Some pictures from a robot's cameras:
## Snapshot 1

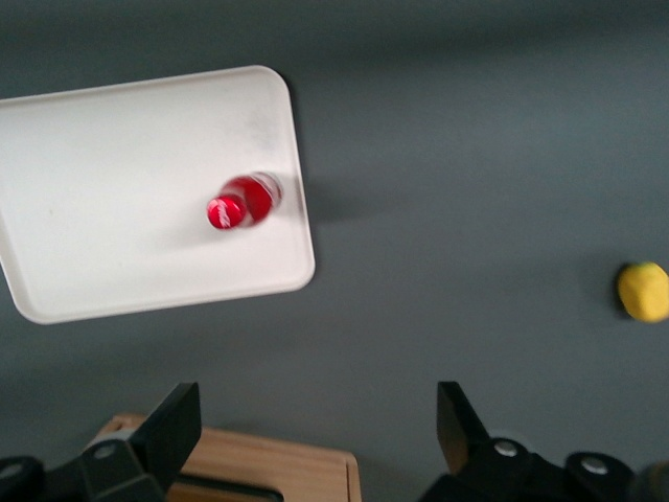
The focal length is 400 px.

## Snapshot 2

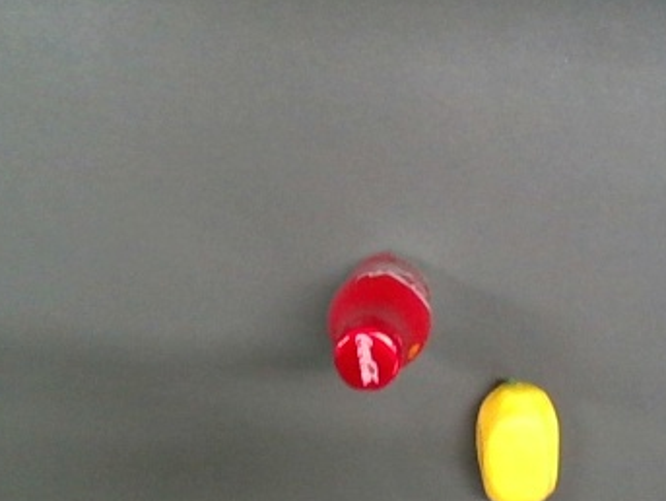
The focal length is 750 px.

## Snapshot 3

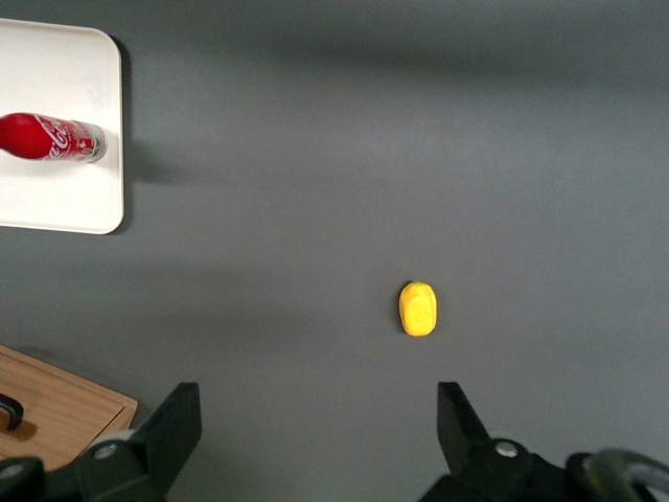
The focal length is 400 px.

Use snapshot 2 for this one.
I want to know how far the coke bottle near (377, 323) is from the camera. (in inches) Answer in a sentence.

The camera is 12.1 inches from the coke bottle near (377, 323).

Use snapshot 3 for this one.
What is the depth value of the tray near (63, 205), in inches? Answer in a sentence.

The tray near (63, 205) sits about 21.9 inches away.

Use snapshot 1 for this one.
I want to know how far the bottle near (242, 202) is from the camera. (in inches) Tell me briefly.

About 12.8 inches.

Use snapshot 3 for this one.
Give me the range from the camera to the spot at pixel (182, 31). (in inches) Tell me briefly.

Estimated at 20.3 inches.

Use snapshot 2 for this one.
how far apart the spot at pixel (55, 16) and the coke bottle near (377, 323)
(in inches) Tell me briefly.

~12.3 inches

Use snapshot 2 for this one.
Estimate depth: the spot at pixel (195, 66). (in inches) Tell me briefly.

Maybe 18.9 inches.

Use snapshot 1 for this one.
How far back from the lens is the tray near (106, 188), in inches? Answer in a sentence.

The depth is 18.7 inches.

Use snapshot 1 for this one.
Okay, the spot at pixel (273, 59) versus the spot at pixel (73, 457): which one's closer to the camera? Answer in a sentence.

It looks like the spot at pixel (273, 59) is nearer.

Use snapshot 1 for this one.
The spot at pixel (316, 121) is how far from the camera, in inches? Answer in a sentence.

It's about 18.6 inches away.

